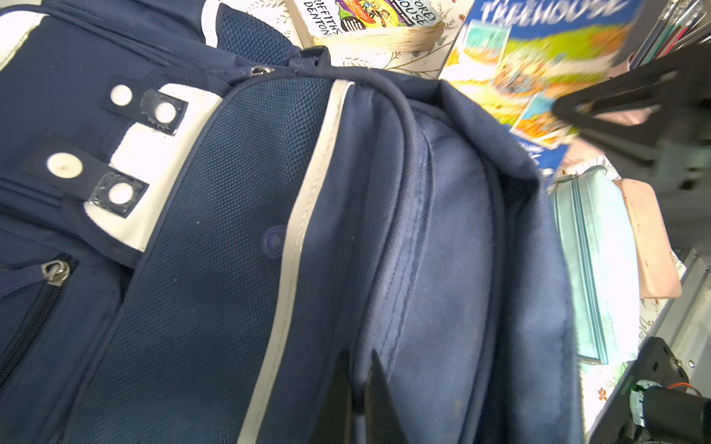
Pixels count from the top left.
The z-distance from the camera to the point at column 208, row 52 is 19 cm.
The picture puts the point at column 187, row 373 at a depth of 11 cm.
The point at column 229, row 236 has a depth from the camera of 12 cm.
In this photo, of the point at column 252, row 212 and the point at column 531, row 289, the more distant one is the point at column 252, row 212.
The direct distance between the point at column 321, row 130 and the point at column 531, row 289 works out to 10 cm.
